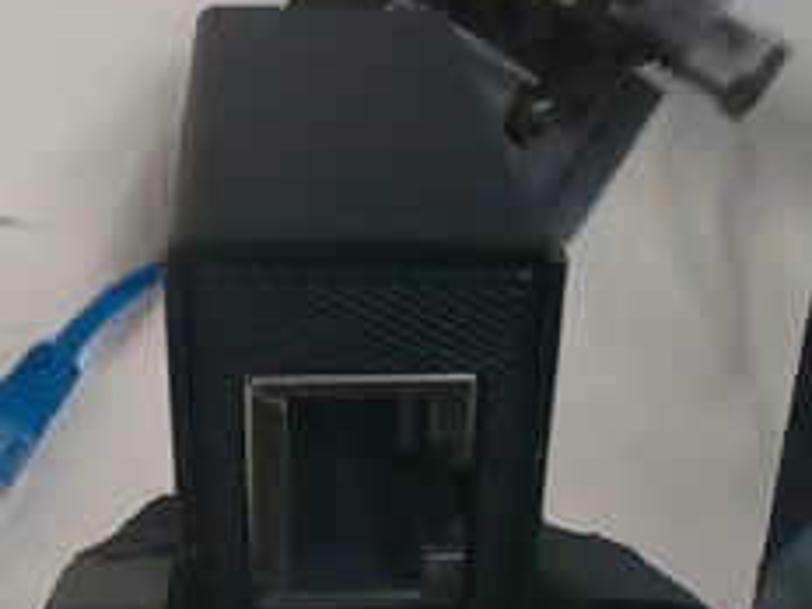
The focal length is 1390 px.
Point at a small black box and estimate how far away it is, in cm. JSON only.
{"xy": [369, 274], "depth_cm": 7.1}
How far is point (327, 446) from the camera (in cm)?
7.4
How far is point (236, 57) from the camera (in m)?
0.097
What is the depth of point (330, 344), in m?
0.072
